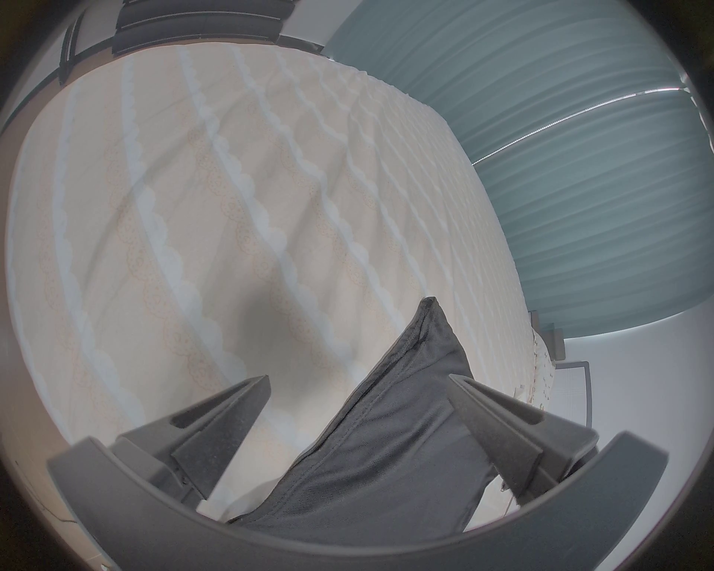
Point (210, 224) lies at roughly 5 inches from the camera.
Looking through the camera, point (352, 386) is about 7 inches away.
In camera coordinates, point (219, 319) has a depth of 4 inches.
